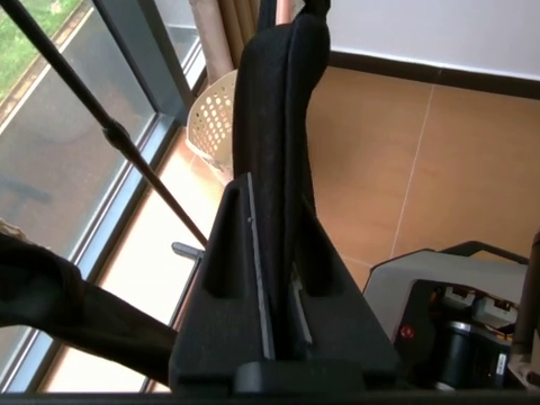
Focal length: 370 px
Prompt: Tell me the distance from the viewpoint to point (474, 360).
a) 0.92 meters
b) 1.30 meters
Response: a

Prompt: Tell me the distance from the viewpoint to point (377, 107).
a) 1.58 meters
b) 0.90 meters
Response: a

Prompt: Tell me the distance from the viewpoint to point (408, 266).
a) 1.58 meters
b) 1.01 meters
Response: b

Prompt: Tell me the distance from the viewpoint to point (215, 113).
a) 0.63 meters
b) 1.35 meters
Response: b

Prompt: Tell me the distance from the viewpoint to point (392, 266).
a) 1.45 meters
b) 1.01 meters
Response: b

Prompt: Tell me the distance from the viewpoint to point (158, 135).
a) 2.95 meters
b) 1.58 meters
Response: b

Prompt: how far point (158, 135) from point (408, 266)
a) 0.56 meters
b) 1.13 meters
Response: b

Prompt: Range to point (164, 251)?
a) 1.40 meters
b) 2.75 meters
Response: a

